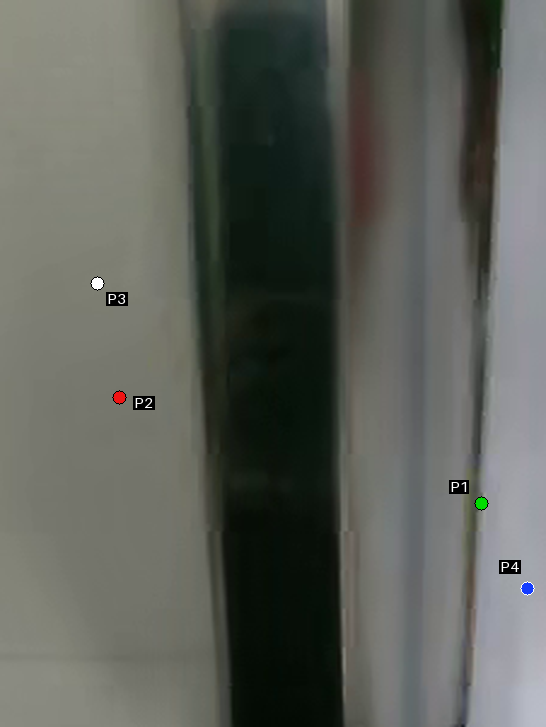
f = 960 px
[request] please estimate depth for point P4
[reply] The depth is 0.104 m.
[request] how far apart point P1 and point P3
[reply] Straight line: 0.047 m.
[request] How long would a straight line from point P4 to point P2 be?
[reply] approx 0.049 m
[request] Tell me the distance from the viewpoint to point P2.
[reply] Looks like 0.104 m.
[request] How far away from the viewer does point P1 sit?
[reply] It's roughly 0.101 m from the lens.
